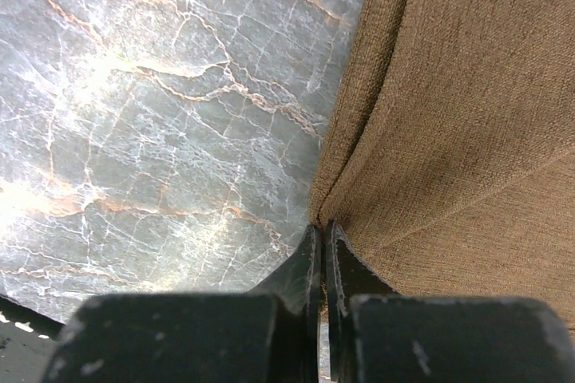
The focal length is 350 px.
Prompt: How far to the side of the end effector does the cloth @ <491, 183> lie? Reply in plain English.
Response: The lateral offset of the cloth @ <491, 183> from the gripper fingertips is 2.7 inches right.

Prompt: How far must the jaws travel forward to reach the level of the cloth @ <491, 183>? Reply in plain English.
Response: The cloth @ <491, 183> lies ahead of the gripper tips, along the gripper axis, by 0.5 inches.

